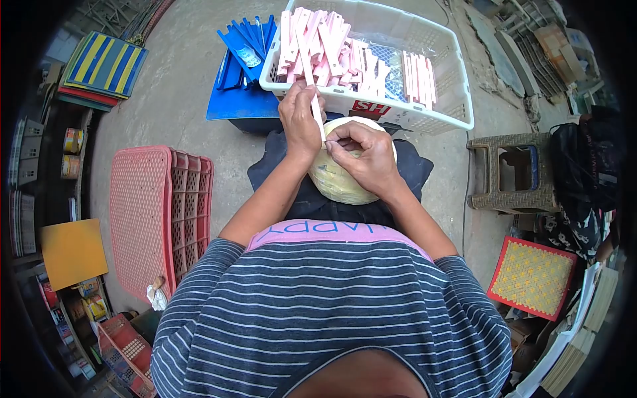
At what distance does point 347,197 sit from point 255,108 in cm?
36.6

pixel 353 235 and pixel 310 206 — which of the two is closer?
pixel 353 235

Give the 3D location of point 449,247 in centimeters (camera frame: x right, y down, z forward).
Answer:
(21.7, 7.4, 28.9)

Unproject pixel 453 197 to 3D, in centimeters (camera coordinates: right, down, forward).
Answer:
(64.0, -2.9, 83.8)

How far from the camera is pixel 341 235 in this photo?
0.722 feet

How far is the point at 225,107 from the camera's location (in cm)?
49.6

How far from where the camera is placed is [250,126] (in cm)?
73.2

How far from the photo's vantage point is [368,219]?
0.395 m

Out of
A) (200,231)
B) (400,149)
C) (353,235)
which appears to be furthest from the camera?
(200,231)

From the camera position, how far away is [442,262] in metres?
0.271

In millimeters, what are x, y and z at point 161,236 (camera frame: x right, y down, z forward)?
(-512, 104, 500)

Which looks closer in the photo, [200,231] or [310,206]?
[310,206]

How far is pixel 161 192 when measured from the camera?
49.5 cm

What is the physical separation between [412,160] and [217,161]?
76.7cm

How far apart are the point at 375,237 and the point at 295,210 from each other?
0.216 meters

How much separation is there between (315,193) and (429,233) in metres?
0.224

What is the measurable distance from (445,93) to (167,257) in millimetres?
991

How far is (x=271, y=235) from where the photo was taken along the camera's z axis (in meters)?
0.223

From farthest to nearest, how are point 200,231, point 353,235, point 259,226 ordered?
1. point 200,231
2. point 259,226
3. point 353,235

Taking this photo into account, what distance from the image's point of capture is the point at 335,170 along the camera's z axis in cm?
31.7

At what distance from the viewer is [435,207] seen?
0.836 meters

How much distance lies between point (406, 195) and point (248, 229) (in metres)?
0.232

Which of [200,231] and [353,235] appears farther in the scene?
[200,231]
